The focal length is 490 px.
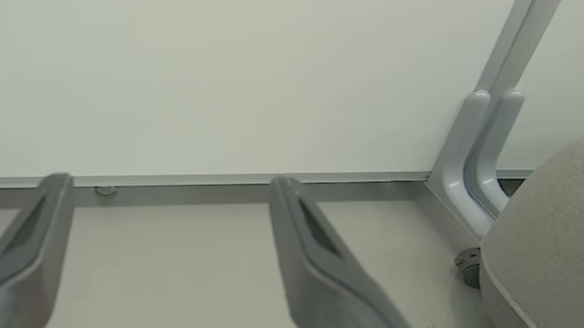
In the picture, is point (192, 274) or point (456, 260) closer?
point (192, 274)

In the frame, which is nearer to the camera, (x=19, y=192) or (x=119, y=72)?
(x=119, y=72)

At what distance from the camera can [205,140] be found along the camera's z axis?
0.726 m

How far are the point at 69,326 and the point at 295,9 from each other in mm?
500

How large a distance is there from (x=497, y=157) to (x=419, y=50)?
274 mm

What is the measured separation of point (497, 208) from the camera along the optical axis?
90.1 centimetres

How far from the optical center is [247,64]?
26.75 inches

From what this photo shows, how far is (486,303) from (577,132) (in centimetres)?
43.2

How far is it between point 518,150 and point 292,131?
42.8cm

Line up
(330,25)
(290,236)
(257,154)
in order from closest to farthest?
(290,236) → (330,25) → (257,154)

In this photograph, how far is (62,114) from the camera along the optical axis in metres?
0.619

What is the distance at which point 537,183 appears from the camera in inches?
25.42

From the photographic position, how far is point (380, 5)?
70.2 centimetres

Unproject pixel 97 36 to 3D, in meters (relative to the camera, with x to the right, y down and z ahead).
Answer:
(-0.237, -0.161, 0.578)

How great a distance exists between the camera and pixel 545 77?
34.87 inches

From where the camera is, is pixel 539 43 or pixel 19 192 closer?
pixel 19 192

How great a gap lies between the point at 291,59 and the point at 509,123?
1.329 feet

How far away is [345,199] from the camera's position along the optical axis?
3.052 feet

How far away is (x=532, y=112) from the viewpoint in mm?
926

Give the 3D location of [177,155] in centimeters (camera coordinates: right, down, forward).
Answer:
(-16.9, -1.3, 72.6)

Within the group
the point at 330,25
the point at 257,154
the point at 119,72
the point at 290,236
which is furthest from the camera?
the point at 257,154

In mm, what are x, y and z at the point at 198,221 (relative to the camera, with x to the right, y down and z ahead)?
(-148, 93, 786)

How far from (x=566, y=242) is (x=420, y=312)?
9.05 inches
